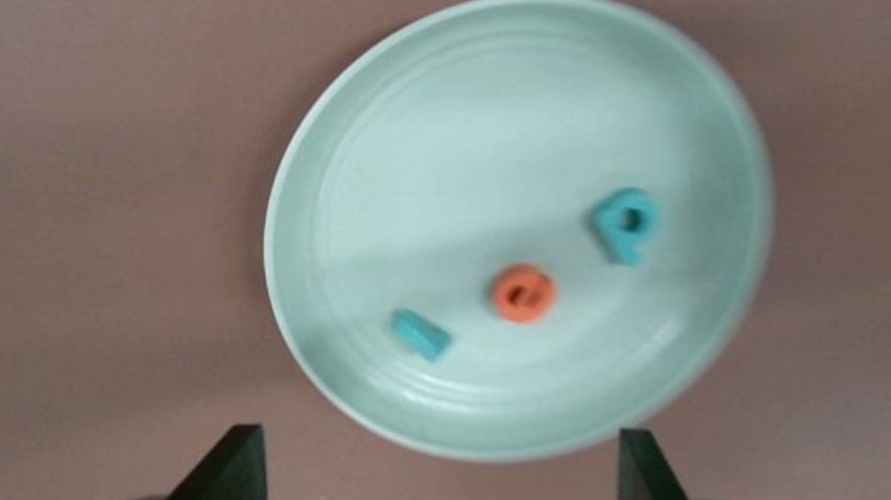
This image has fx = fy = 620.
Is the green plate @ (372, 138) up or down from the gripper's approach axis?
Shift up.
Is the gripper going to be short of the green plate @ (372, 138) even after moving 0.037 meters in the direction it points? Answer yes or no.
Yes.
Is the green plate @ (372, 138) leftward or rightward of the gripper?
Easy: left.
